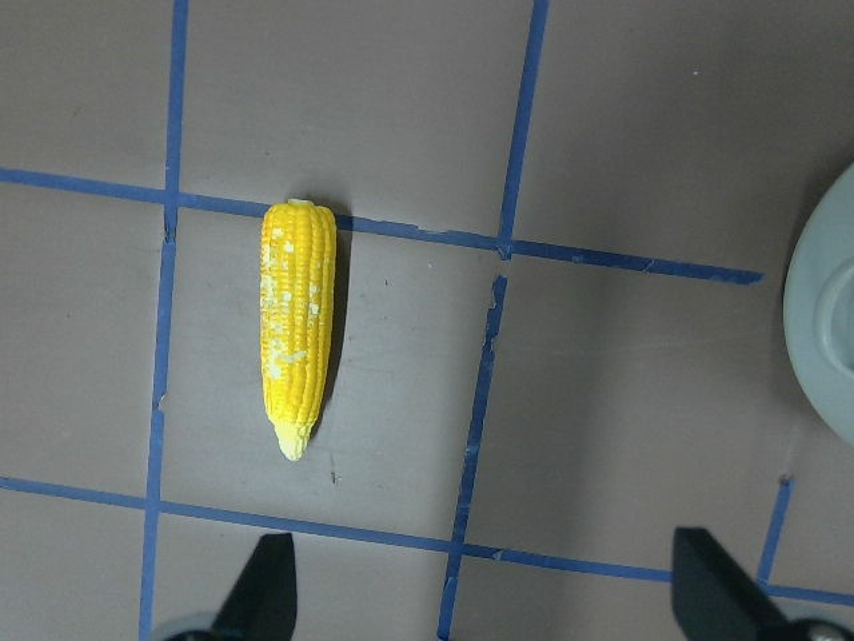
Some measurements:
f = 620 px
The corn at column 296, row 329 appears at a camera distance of 40.6 cm.
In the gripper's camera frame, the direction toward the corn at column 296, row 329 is up.
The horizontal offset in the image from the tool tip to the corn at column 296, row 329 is 10.2 cm left.
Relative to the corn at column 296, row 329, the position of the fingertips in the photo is lower.
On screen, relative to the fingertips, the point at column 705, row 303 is higher.
